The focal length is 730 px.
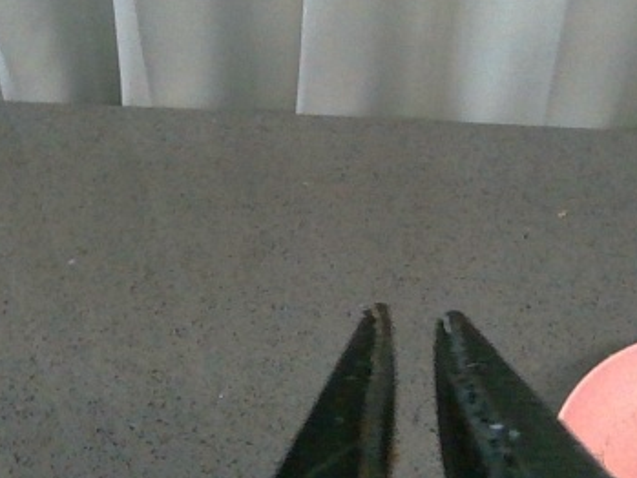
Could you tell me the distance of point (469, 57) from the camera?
0.579 meters

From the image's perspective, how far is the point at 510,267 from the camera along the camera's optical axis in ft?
1.540

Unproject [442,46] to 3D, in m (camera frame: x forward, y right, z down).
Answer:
(0.587, 0.102, -0.158)

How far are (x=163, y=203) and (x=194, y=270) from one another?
86 millimetres

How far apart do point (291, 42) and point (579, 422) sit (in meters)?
0.388

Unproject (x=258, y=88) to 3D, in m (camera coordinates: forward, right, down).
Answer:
(0.636, -0.053, -0.133)

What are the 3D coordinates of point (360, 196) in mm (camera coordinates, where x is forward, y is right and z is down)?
(540, 31, -32)

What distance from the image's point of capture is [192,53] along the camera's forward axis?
0.605 metres

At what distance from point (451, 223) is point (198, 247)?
6.91 inches

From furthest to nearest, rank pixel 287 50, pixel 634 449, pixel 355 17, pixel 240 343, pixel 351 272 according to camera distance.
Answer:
1. pixel 287 50
2. pixel 355 17
3. pixel 351 272
4. pixel 240 343
5. pixel 634 449

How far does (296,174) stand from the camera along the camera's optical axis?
566mm

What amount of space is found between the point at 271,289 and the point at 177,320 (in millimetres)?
60

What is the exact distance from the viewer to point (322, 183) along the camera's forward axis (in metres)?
0.556

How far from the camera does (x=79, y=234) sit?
0.510 meters

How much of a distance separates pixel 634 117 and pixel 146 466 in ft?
1.555

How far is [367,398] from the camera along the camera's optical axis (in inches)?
3.10

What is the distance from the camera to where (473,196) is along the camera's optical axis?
1.763 feet

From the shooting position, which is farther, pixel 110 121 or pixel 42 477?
pixel 110 121

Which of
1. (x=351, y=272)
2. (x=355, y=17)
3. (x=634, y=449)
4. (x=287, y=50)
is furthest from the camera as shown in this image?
(x=287, y=50)

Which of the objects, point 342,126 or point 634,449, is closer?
point 634,449

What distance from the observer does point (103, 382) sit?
40.1 centimetres

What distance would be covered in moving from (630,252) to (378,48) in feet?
0.825
